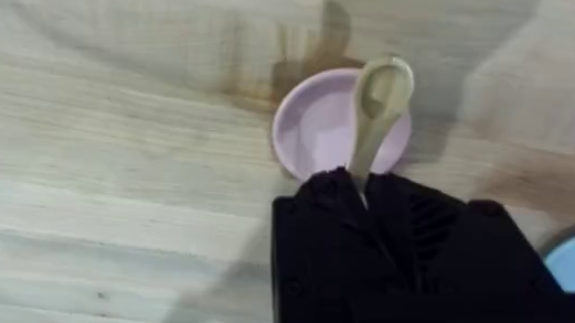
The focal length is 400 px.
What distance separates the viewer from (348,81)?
0.218 metres

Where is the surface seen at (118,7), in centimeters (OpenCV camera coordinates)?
(-8.7, -7.9, 20.0)

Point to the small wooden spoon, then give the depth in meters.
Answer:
[380,104], 0.194 meters

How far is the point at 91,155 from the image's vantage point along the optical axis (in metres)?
0.249

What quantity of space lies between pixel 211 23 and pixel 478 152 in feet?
0.593

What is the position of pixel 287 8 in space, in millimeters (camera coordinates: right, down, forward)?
(0, -79, 205)

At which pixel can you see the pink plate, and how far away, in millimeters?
[316,130], 240 millimeters

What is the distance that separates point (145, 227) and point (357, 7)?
202 mm

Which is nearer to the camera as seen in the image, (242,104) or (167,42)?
(167,42)

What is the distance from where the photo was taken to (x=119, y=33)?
0.208 m

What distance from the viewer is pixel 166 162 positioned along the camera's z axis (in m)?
0.254

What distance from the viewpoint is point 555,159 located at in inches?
10.41

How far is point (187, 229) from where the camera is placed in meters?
0.287

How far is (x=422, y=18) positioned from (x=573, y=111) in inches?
4.48

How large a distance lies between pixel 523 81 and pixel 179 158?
0.681 feet

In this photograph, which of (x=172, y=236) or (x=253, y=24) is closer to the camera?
(x=253, y=24)

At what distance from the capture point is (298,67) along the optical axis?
0.223m

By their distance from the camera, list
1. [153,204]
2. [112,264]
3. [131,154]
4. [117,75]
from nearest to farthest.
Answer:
1. [117,75]
2. [131,154]
3. [153,204]
4. [112,264]

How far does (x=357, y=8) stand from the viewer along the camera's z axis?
0.207 meters
